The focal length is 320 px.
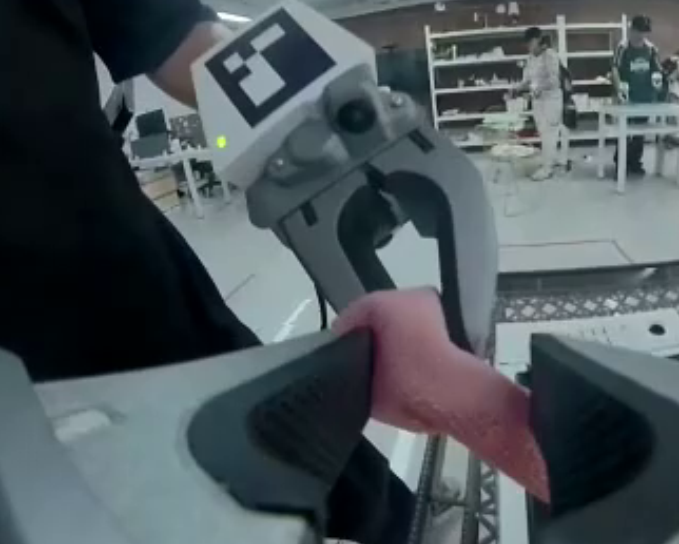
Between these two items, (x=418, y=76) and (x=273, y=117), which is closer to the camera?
(x=273, y=117)

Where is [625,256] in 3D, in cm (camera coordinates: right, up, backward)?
(163.9, -1.5, -138.6)

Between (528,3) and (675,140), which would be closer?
(675,140)

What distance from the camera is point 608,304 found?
1.498ft

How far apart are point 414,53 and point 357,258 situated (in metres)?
4.759

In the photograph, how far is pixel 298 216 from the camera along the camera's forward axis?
158mm

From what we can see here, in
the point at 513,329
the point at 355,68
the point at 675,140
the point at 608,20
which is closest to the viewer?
the point at 355,68

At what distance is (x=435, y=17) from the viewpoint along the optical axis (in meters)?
3.378

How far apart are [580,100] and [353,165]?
4625mm

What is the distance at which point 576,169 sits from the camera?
2607mm

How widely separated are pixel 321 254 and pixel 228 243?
298.8cm

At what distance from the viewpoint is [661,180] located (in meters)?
1.876

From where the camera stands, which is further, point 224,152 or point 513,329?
point 513,329

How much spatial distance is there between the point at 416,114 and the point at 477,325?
102mm

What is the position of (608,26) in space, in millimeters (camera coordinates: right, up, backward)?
(3432, 3188, -2293)

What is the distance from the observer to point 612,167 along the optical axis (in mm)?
2389

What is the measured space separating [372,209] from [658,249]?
2169mm

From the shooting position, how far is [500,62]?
127.43 inches

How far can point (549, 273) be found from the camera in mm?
577

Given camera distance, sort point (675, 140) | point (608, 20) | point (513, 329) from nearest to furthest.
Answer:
1. point (513, 329)
2. point (675, 140)
3. point (608, 20)

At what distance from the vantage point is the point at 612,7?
2165mm

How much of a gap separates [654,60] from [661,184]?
4.062ft

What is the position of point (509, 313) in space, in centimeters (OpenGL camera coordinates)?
(30.0, -9.0, -53.6)
